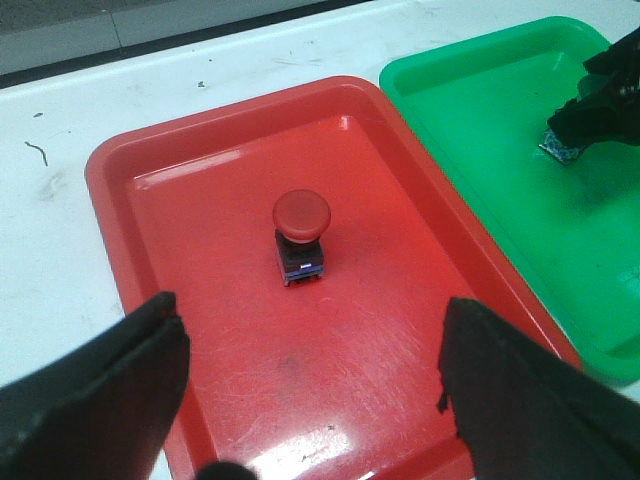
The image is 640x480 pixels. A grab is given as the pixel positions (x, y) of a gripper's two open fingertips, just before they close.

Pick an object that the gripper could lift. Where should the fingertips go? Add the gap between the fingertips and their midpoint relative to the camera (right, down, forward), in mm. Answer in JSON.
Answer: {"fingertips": [[258, 234], [343, 238]], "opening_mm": 60, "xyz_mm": [-14, 13, 340]}

